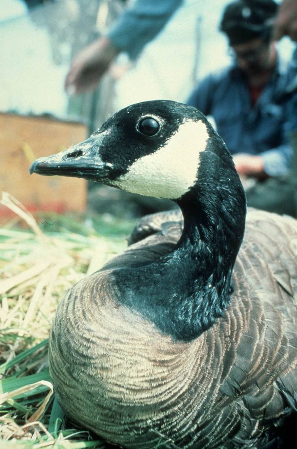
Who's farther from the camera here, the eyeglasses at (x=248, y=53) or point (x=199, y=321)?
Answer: the eyeglasses at (x=248, y=53)
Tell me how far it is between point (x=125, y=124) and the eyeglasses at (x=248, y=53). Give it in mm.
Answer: approx. 1214 mm
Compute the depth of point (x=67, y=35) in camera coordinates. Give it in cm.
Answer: approx. 191.1 cm
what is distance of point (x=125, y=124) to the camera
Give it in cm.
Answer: approx. 87.7 cm
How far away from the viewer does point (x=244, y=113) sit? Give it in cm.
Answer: approx. 209.2 cm
